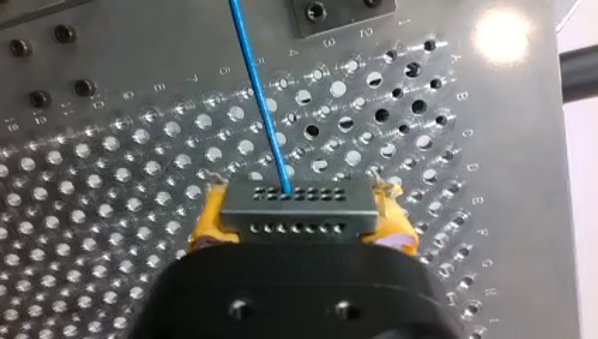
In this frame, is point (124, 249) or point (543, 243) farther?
point (124, 249)

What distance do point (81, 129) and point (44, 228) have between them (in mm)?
81

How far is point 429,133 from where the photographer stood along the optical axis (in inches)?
10.03

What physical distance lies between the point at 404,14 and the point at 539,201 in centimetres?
13.8

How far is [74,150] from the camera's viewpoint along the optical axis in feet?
0.94

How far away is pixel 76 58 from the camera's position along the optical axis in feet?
0.88

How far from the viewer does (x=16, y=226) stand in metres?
0.31

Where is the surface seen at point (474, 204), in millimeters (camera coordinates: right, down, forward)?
(108, 14, 263)

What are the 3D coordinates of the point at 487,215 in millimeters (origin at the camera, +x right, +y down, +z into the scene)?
(116, 21, 264)

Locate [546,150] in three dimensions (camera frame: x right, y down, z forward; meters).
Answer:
(0.144, -0.018, 0.250)

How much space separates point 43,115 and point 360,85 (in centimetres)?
20.8

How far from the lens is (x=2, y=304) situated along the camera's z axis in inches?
12.81

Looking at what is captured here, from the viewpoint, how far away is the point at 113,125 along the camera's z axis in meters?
0.28

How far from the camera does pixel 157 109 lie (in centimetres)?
27.1

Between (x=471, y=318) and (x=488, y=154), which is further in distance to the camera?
(x=471, y=318)

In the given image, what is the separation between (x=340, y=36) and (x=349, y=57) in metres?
0.01

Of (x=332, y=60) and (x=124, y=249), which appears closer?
(x=332, y=60)

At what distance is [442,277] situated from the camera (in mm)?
279

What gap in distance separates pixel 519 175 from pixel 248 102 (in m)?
0.17

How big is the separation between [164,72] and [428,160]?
171 mm

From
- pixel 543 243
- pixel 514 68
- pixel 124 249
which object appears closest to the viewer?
pixel 514 68

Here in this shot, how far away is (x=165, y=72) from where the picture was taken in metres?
0.26

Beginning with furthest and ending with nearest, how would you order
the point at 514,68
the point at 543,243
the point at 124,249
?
the point at 124,249 > the point at 543,243 > the point at 514,68
